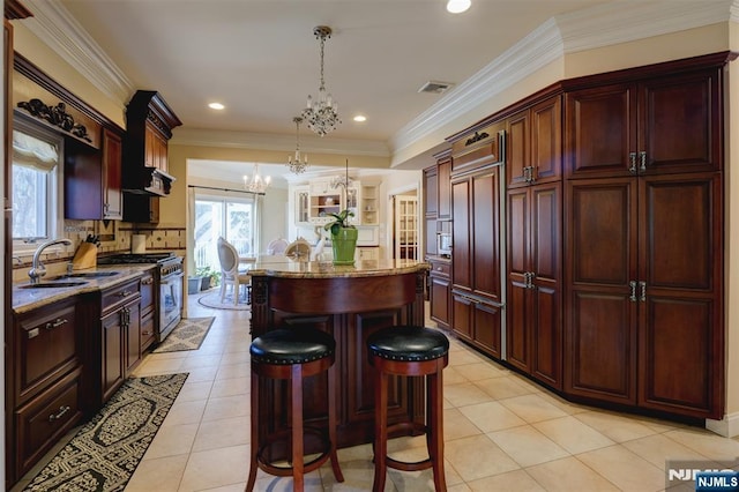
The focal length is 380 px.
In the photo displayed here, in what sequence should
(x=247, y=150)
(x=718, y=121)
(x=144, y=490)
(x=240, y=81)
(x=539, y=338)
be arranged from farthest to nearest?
(x=247, y=150) → (x=240, y=81) → (x=539, y=338) → (x=718, y=121) → (x=144, y=490)

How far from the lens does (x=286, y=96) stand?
13.2 feet

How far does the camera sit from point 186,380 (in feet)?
10.6

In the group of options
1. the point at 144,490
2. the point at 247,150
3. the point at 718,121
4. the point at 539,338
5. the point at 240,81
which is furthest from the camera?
the point at 247,150

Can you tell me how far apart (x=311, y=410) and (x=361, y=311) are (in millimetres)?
684

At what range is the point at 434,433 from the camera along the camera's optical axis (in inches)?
71.0

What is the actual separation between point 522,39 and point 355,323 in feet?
8.16

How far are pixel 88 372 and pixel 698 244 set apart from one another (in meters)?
3.99

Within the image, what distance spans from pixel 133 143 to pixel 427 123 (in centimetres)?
332

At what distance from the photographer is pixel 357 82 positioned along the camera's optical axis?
12.1 feet

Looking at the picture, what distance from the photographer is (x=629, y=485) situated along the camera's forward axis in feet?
6.24

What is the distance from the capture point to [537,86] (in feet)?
9.77

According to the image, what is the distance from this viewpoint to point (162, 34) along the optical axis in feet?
9.18

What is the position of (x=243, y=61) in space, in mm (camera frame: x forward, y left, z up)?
(3236, 1080, 1574)

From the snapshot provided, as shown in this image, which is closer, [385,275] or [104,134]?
[385,275]

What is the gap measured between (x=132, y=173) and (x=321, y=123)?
2.39 meters

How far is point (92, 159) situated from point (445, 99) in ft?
11.4

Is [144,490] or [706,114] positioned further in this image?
[706,114]

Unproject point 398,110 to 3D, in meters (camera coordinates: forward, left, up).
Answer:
(4.52, -0.35, 1.62)

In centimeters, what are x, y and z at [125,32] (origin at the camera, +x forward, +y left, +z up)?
(277, 179, 156)

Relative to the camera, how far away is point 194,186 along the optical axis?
747 centimetres

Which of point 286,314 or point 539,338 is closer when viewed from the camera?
point 286,314

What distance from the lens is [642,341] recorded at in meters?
2.51
